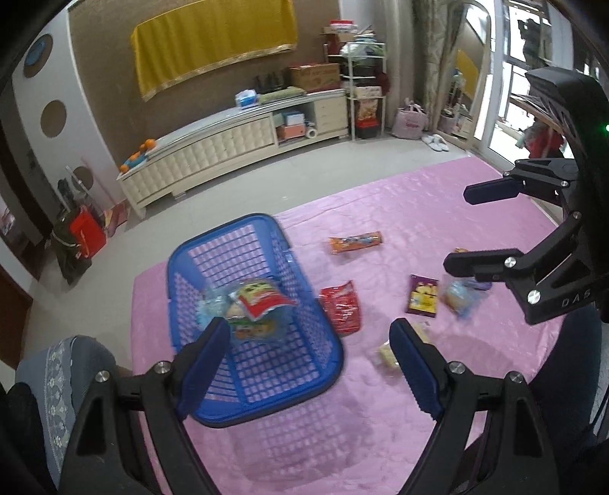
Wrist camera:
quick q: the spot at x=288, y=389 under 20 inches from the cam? Yes
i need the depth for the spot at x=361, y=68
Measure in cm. 121.6 centimeters
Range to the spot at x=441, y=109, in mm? 1550 millimeters
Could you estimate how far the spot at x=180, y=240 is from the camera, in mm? 1162 millimeters
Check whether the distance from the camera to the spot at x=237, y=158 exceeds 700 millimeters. Yes
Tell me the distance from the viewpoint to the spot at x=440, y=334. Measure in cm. 31.9 centimeters
